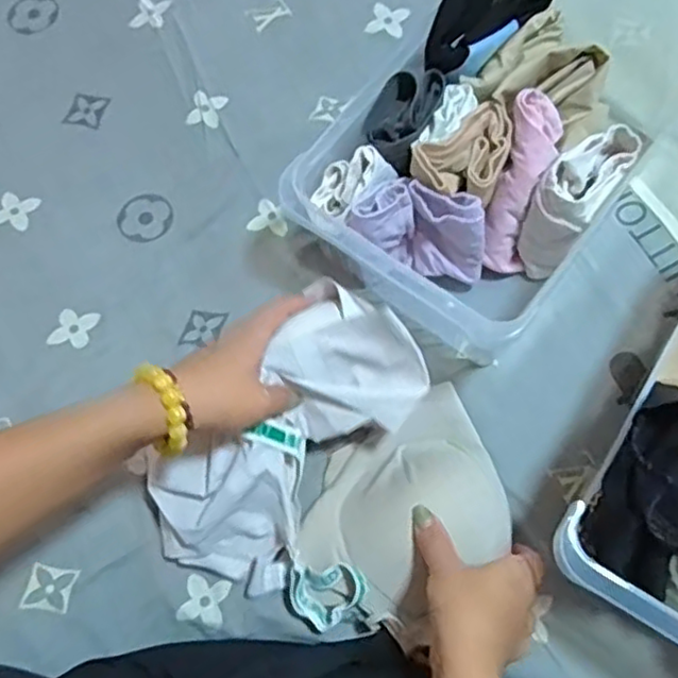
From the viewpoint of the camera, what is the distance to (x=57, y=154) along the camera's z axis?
2.379 feet

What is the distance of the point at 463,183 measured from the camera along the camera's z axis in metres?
0.58

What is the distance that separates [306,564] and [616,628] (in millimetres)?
250

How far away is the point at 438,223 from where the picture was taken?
1.898 ft

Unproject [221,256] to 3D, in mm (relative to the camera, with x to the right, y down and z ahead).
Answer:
(-112, -78, 673)

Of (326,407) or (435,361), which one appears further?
(435,361)

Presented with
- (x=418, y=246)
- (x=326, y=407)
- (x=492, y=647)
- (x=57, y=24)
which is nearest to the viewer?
(x=492, y=647)

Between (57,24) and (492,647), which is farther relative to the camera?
(57,24)

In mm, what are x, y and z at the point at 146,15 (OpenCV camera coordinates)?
(-202, -339, 752)

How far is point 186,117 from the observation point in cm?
71.6

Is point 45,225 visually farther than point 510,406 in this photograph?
Yes

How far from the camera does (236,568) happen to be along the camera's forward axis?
1.830 ft

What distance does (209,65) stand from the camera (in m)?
0.73

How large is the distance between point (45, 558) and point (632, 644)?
472 millimetres

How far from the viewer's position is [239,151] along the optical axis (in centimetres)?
70.3

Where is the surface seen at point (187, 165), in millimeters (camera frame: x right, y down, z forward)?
(-152, -174, 712)

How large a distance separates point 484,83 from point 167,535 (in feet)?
1.51

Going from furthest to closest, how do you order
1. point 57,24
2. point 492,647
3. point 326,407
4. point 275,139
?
point 57,24, point 275,139, point 326,407, point 492,647

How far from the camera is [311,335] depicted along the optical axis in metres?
0.54

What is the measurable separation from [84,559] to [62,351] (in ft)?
0.64

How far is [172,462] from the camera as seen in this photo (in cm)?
54.8

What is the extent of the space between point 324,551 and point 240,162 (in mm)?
384

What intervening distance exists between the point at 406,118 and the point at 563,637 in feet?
1.43
